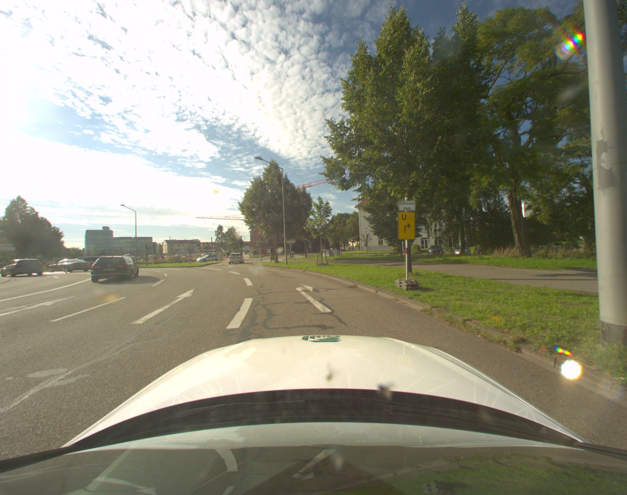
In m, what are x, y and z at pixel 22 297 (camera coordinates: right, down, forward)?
(-11.32, 1.93, 8.99)

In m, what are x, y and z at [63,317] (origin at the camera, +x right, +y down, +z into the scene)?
(-6.30, 1.74, 5.82)

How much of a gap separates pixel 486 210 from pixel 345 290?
22431 millimetres

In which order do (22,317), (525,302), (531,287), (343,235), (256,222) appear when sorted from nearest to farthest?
(525,302) < (22,317) < (531,287) < (256,222) < (343,235)

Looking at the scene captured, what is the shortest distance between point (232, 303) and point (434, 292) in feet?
19.4

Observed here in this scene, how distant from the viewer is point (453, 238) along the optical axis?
2434 centimetres

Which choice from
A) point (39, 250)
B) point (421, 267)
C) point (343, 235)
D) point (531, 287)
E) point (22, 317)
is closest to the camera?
point (22, 317)

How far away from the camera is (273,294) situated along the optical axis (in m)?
7.99

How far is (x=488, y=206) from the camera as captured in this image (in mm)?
23553

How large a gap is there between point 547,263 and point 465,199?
1251 centimetres

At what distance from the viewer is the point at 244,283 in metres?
11.0

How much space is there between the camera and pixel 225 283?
11.1 meters

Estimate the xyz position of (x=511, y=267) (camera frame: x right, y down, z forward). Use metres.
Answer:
(9.75, 1.09, 11.82)

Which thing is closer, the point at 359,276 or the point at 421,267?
the point at 359,276

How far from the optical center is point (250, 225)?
28478mm

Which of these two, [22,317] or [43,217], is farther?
[43,217]

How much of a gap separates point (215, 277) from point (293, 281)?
562 cm

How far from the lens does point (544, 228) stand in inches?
836

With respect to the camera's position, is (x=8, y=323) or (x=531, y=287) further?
(x=531, y=287)

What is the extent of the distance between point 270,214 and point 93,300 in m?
17.9

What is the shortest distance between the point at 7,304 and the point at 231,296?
7321 millimetres

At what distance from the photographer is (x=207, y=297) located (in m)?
7.87

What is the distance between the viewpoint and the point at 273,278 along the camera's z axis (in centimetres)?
1268
